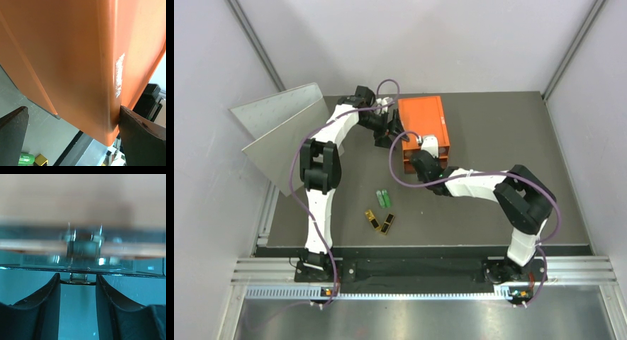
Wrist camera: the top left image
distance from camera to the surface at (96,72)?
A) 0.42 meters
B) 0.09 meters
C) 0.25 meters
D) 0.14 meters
B) 0.09 meters

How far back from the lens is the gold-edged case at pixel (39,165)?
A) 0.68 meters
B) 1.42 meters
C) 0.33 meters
C) 0.33 meters

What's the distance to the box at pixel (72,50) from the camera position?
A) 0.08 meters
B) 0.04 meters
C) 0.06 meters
A) 0.08 meters

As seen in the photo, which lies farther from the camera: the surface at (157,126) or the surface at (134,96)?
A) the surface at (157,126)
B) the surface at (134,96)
B) the surface at (134,96)

